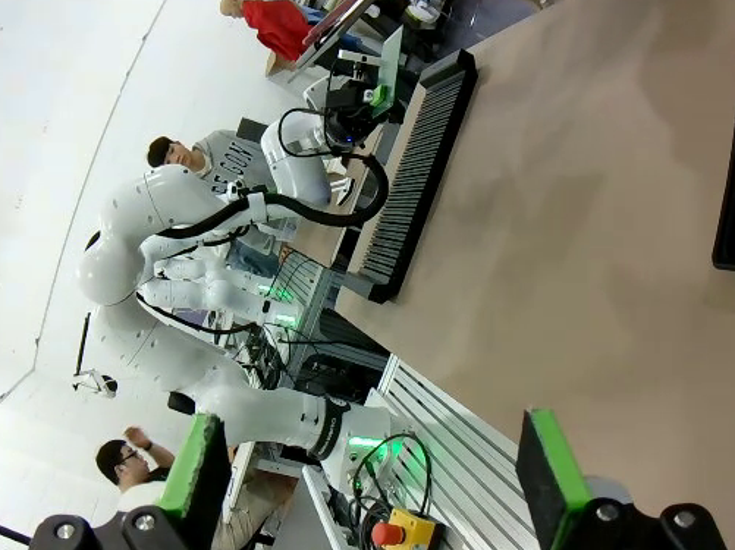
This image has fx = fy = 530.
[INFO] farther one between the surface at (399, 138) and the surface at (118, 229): the surface at (399, 138)
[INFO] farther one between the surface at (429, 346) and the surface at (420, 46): the surface at (420, 46)
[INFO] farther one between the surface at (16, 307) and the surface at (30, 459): the surface at (16, 307)
